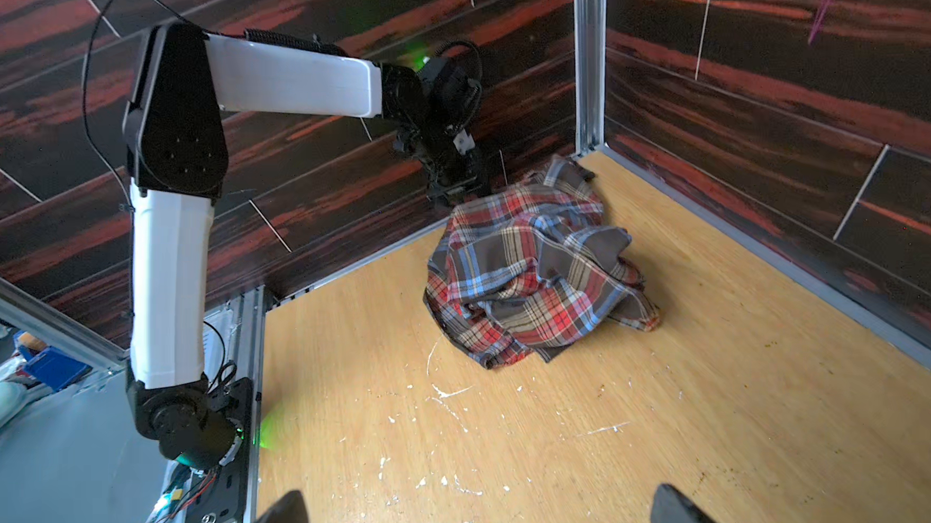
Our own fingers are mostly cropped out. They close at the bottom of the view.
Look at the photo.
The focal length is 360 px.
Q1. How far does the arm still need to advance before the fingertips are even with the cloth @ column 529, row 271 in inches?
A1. 13.8 in

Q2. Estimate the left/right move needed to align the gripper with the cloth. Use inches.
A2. Right: 3.2 in

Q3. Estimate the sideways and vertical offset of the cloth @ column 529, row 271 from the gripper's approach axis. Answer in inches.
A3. Right: 3.2 in / down: 3.2 in

